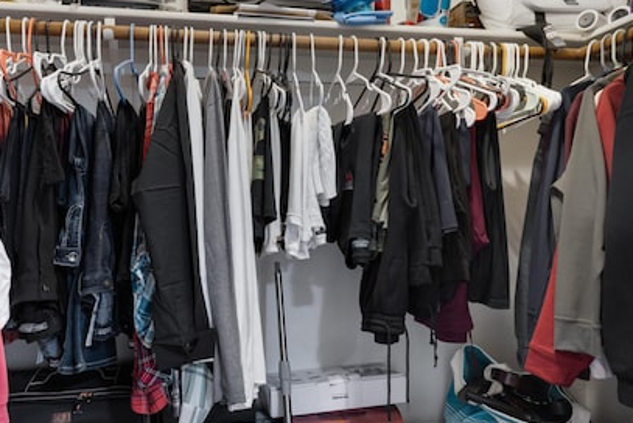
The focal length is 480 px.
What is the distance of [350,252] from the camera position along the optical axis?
1.31 m

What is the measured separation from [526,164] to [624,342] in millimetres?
1055

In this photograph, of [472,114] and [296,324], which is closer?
[472,114]

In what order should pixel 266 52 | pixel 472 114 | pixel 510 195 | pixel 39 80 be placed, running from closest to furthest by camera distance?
1. pixel 39 80
2. pixel 472 114
3. pixel 266 52
4. pixel 510 195

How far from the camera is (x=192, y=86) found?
1124mm

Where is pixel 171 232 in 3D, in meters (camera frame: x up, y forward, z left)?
(-0.05, 1.05, 0.33)

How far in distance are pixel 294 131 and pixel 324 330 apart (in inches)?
32.9

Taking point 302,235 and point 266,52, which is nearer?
point 302,235

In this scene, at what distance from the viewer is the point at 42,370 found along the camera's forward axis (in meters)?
1.44

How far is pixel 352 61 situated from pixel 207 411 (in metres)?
1.26

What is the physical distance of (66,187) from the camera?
113 cm

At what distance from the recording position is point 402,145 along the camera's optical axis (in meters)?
1.28

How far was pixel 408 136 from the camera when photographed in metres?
1.30

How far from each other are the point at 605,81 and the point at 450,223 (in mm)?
499

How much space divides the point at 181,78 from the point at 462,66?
0.90 m

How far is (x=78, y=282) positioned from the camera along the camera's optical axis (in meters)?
1.14

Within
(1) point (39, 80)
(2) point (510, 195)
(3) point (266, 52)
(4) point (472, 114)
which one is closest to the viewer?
(1) point (39, 80)

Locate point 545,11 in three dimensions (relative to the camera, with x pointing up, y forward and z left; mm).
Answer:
(650, 1693, -732)

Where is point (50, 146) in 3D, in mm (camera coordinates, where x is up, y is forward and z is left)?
(154, 1066, 632)

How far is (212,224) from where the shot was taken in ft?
3.55

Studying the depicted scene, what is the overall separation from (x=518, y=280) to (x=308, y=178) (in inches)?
25.4

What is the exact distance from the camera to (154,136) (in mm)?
1067

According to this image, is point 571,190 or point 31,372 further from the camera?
point 31,372
